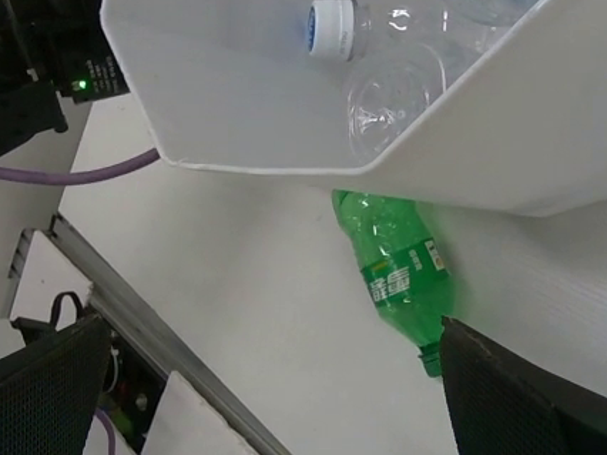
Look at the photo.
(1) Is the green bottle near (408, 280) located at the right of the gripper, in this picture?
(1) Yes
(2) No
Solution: (1) Yes
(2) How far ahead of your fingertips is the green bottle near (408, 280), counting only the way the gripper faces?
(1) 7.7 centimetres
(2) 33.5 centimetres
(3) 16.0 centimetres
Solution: (3) 16.0 centimetres
